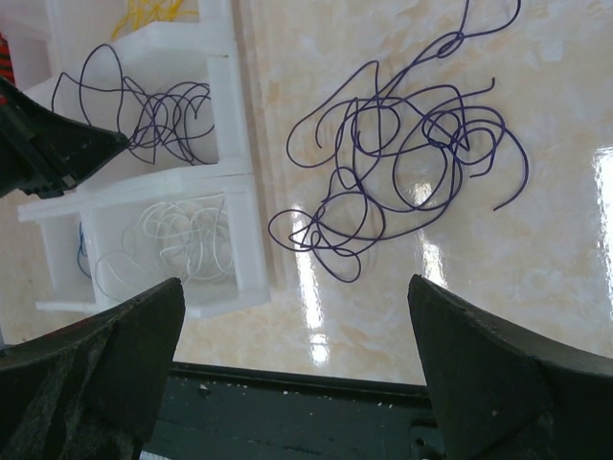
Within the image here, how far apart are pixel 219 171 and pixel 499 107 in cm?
22.7

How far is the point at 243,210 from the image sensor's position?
341 millimetres

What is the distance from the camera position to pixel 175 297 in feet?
0.446

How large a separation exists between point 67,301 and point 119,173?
164 mm

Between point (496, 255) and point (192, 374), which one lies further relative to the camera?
point (192, 374)

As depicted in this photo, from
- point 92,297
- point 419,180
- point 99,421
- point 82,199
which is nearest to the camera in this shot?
point 99,421

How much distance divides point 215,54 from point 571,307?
34.5 centimetres

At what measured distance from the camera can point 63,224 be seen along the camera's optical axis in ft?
1.676

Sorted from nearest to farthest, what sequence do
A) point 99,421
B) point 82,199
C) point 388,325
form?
point 99,421 → point 388,325 → point 82,199

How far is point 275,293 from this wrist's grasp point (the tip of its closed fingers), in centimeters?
23.8

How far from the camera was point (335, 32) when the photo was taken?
0.317 meters

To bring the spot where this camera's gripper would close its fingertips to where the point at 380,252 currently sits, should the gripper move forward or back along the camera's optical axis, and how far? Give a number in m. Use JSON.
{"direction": "forward", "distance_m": 0.173}

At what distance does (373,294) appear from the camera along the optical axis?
0.331 meters

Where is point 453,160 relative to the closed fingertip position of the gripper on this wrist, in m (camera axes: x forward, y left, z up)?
(0.133, -0.115, 0.075)

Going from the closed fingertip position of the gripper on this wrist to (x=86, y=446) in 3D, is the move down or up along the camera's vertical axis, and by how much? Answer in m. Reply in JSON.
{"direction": "down", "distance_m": 0.026}

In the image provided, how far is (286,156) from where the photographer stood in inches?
13.96

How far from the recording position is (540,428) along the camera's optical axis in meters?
0.068

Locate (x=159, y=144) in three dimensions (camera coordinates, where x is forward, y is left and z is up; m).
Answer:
(0.426, 0.168, 0.101)

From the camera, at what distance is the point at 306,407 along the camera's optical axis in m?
0.378

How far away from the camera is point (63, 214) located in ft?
1.336

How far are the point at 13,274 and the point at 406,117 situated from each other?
2.317ft

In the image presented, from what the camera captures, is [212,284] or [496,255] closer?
[496,255]

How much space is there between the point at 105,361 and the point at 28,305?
70.5cm

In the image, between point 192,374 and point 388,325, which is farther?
point 192,374

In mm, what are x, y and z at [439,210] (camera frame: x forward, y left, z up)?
(295, -104, 18)

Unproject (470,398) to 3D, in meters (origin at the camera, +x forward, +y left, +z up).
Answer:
(0.096, -0.042, -0.043)

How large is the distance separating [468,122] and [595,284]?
141 mm
